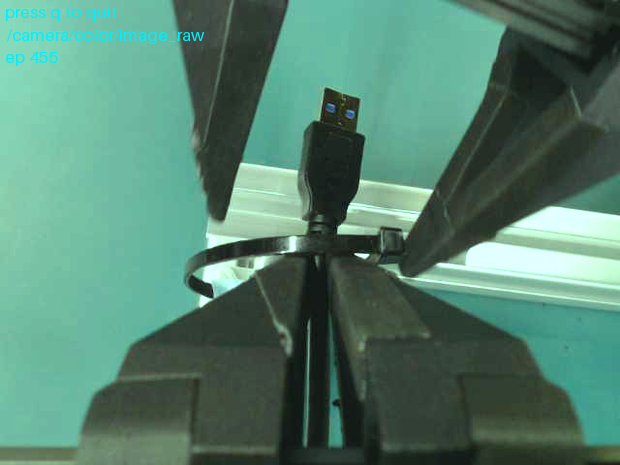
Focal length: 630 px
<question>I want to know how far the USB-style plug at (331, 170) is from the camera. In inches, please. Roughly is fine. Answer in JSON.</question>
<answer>{"answer_in": 7}</answer>
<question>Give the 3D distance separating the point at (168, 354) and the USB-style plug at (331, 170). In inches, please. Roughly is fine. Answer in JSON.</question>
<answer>{"answer_in": 4}</answer>
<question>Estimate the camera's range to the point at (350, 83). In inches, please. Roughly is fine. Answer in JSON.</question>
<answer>{"answer_in": 10}</answer>
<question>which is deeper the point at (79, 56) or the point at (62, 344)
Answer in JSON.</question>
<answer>{"answer": "point at (79, 56)"}</answer>
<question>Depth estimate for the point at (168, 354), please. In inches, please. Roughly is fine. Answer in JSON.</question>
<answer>{"answer_in": 3}</answer>
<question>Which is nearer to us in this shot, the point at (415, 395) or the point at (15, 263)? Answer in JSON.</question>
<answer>{"answer": "point at (415, 395)"}</answer>
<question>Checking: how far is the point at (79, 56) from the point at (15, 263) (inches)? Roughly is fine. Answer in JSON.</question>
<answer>{"answer_in": 3}</answer>
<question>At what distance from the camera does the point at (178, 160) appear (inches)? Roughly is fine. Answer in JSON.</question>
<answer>{"answer_in": 10}</answer>
